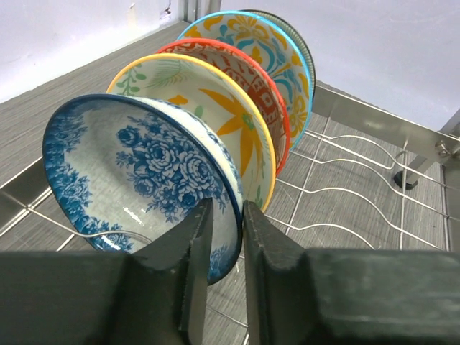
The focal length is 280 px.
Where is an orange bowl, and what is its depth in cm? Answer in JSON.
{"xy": [224, 57], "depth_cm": 16.7}
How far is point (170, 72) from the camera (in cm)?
16.0
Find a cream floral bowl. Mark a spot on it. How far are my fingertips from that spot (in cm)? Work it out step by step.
Where the fingertips would meet: at (225, 205), depth ≈ 14.9 cm
Cream floral bowl: at (184, 80), depth ≈ 16.6 cm
Forward = object depth - fingertip depth = 16.6 - 14.9 = 1.7 cm
Right of the fingertips ≈ -2.5 cm
Down from the fingertips ≈ -7.2 cm
Distance = √(forward² + right² + down²) = √(1.7² + (-2.5)² + (-7.2)²) = 7.8 cm
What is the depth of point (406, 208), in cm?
29.6
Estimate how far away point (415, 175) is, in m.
0.30
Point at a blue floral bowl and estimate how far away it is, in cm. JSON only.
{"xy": [131, 162], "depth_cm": 17.0}
